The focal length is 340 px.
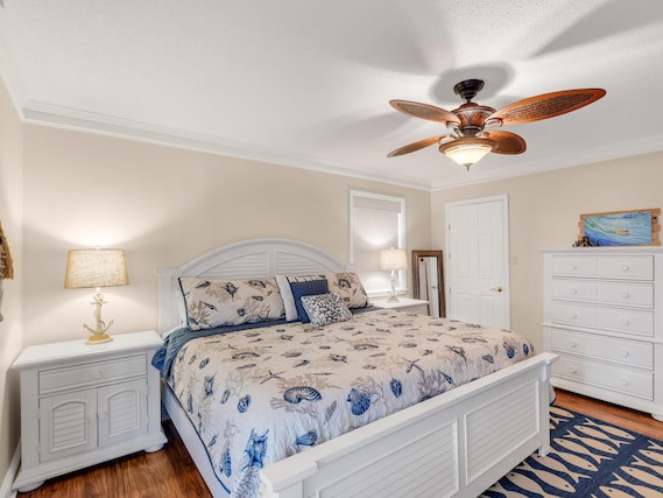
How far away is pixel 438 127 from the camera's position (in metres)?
2.86

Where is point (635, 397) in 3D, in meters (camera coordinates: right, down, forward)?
(2.62, 1.28, 2.97)

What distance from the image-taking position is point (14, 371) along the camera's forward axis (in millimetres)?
2182

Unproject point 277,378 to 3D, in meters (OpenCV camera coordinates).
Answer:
(-0.25, 0.59, 1.57)

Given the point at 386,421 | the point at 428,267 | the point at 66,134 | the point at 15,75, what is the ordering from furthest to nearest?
the point at 428,267 → the point at 66,134 → the point at 15,75 → the point at 386,421

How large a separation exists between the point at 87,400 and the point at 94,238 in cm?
115

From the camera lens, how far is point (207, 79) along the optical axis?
2.07m

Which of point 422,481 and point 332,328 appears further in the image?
point 332,328

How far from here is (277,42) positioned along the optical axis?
1707mm

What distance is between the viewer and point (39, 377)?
2051 mm

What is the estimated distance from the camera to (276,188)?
357 centimetres

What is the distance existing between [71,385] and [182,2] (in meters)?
2.24

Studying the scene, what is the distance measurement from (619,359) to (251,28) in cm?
386

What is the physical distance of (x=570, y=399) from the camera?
128 inches

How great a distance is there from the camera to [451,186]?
15.7 ft

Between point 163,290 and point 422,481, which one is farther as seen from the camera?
point 163,290

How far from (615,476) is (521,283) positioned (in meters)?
2.22

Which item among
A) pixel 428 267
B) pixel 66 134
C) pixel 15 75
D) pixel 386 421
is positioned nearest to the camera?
pixel 386 421

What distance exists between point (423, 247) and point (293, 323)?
2.77 metres

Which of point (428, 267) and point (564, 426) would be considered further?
point (428, 267)

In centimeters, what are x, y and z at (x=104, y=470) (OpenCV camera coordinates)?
(-146, 143, 221)

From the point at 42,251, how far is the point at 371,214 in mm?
3251

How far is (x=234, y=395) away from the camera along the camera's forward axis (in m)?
1.53
